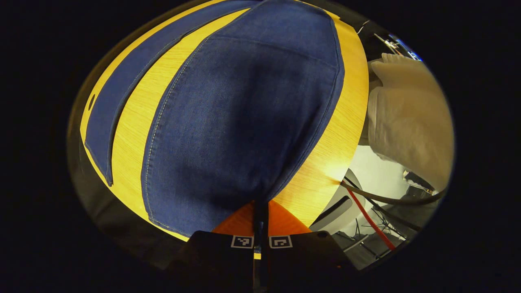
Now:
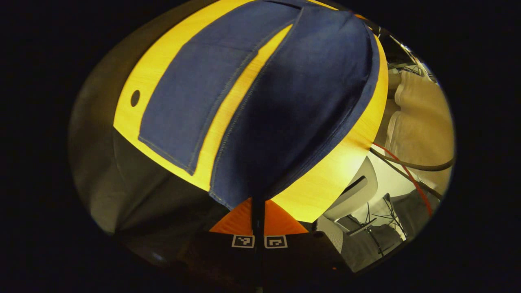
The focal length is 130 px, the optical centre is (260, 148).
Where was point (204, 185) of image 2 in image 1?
[125, 203]
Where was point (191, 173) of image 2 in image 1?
[111, 185]
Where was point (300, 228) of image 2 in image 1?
on the gripper
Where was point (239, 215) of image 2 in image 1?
on the gripper
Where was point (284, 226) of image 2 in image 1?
on the gripper
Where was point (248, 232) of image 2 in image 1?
on the gripper
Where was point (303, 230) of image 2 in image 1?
on the gripper
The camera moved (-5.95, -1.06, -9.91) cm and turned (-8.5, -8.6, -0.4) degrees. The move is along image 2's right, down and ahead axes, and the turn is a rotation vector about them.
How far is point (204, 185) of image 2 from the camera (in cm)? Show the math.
In image 1: (125, 203)
Lens distortion: too large to triangulate
Depth by eye ≈ 21.7 cm
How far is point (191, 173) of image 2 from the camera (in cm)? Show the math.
In image 1: (111, 185)
Lens distortion: too large to triangulate
Depth by eye ≈ 20.6 cm
